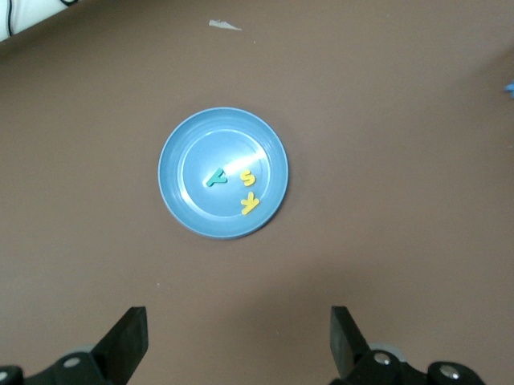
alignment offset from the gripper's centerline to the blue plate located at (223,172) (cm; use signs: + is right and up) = -4.7, 7.0
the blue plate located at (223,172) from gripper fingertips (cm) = 34.2
